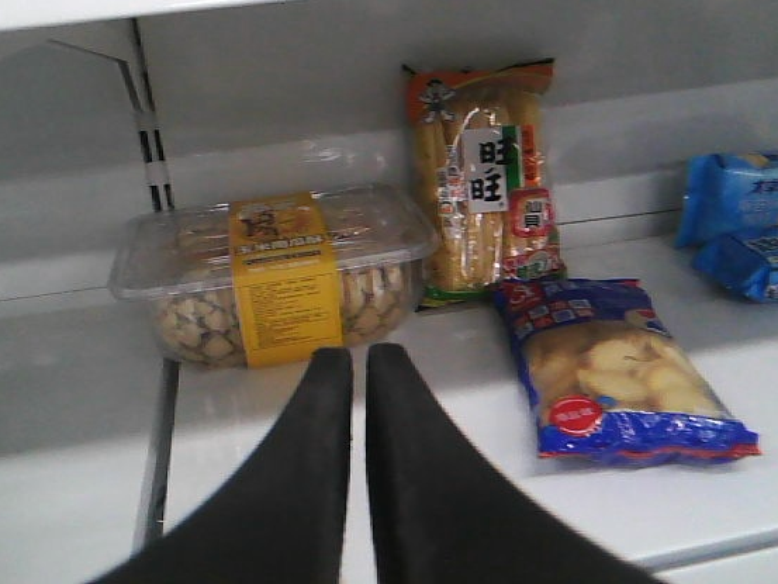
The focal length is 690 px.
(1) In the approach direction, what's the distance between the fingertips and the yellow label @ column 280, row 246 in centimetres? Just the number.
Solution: 36.6
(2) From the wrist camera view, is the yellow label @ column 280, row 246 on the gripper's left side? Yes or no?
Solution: yes
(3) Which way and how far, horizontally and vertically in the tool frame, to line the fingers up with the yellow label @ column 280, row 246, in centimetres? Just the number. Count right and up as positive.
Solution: (-5.1, -12.5)
